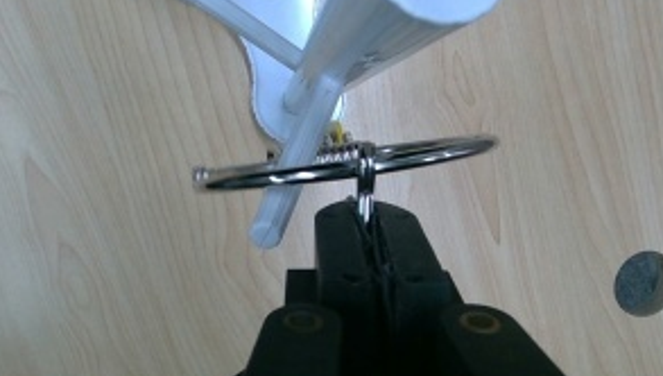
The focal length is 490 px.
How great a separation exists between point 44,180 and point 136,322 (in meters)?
0.107

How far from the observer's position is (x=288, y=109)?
0.303m

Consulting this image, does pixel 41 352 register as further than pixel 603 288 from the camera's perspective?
No

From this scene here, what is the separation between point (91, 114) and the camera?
30.1 cm

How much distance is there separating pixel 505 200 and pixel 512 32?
0.367 ft

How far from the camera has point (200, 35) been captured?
306 mm

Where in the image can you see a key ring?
(349, 159)

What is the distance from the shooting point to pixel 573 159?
0.347 meters

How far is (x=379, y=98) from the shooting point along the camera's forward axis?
0.325 meters

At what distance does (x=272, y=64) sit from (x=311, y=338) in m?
0.261

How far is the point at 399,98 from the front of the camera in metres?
0.327

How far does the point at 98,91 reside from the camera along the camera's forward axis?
301 millimetres

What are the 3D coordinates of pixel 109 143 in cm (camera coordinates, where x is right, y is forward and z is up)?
(-13.8, 30.4, 2.7)

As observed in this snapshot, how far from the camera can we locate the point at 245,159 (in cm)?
31.6

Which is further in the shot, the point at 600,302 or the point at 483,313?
the point at 600,302

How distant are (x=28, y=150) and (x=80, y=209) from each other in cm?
4.7

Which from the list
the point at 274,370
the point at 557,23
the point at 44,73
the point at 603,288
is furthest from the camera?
the point at 603,288

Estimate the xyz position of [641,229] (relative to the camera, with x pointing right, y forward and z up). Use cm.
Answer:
(22.5, 36.0, -3.1)
